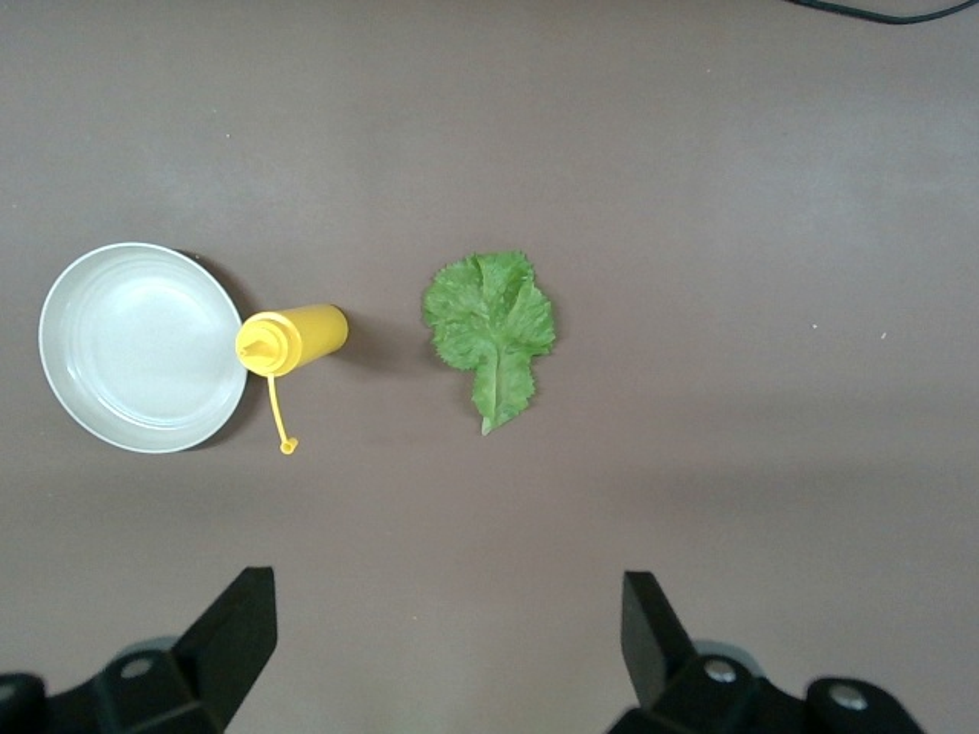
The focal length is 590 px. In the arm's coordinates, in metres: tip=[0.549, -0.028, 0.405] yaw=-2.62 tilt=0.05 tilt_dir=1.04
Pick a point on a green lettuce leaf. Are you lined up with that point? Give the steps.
Green lettuce leaf: at (487, 314)
Where the gripper would land: (494, 376)
Error right in the picture ≈ -0.006 m
Error up in the picture ≈ 0.055 m
Picture right, in the arm's axes = (cos(yaw), sin(yaw)) = (cos(-2.62), sin(-2.62)) = (-0.867, -0.498)
Picture up, in the arm's axes = (-sin(yaw), cos(yaw)) = (0.498, -0.867)
Move = error right × picture right + error up × picture up = -0.006 × (-0.867, -0.498) + 0.055 × (0.498, -0.867) = (0.033, -0.045) m
Target = tip + move = (0.549, -0.028) + (0.033, -0.045) = (0.582, -0.073) m
Distance to move = √(0.033² + (-0.045)²) = 0.056 m
Lined up (within 0.02 m)? 0.056 ≥ 0.02, so no
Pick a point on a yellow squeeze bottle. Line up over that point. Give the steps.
Yellow squeeze bottle: at (277, 343)
Where the gripper would land: (494, 376)
Error right in the picture ≈ -0.149 m
Error up in the picture ≈ 0.044 m
Picture right, in the arm's axes = (cos(yaw), sin(yaw)) = (cos(-2.62), sin(-2.62)) = (-0.867, -0.498)
Picture up, in the arm's axes = (-sin(yaw), cos(yaw)) = (0.498, -0.867)
Move = error right × picture right + error up × picture up = -0.149 × (-0.867, -0.498) + 0.044 × (0.498, -0.867) = (0.151, 0.036) m
Target = tip + move = (0.549, -0.028) + (0.151, 0.036) = (0.700, 0.008) m
Distance to move = √(0.151² + 0.036²) = 0.155 m
Already lined up (within 0.02 m)? 0.155 ≥ 0.02, so no
